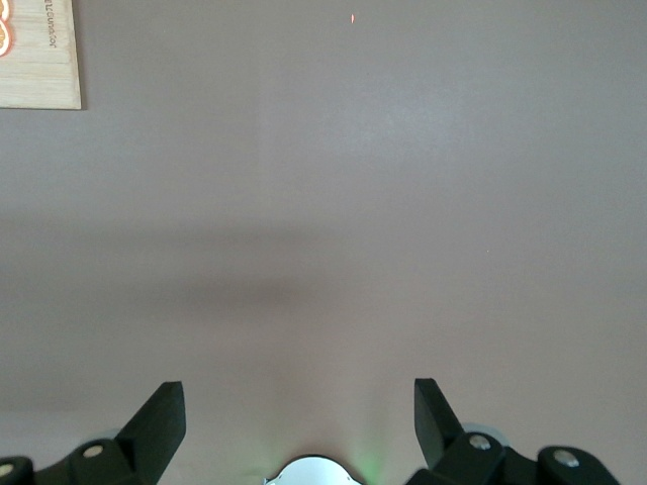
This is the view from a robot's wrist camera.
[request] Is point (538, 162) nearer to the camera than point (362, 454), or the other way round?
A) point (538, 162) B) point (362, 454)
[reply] A
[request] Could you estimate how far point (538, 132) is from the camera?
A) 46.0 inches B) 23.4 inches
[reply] B
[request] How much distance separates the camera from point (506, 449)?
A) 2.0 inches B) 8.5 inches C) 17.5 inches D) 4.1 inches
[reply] D
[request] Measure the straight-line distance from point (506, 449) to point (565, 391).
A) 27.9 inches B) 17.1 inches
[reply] A
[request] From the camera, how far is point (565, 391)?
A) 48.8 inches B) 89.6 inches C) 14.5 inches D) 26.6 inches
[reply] D
